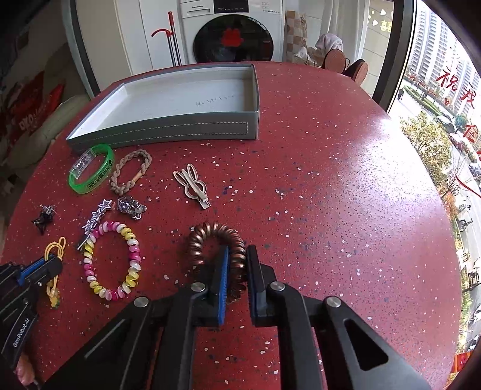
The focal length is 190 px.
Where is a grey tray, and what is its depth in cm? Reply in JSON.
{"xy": [199, 102], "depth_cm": 24.6}
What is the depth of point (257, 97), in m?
0.189
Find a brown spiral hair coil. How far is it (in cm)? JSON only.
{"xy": [228, 236], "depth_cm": 12.8}
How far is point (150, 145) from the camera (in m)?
0.200
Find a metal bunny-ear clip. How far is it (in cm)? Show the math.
Location: (188, 178)
Opposite edges: (185, 193), (203, 181)
Span in the image = sqrt((203 - 185)**2 + (193 - 181)**2) = 22 px
Actual span ~ 1.9 cm
Depth = focal length * actual span / span in the image = 190 * 1.9 / 22 = 16.4 cm
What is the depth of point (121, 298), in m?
0.109
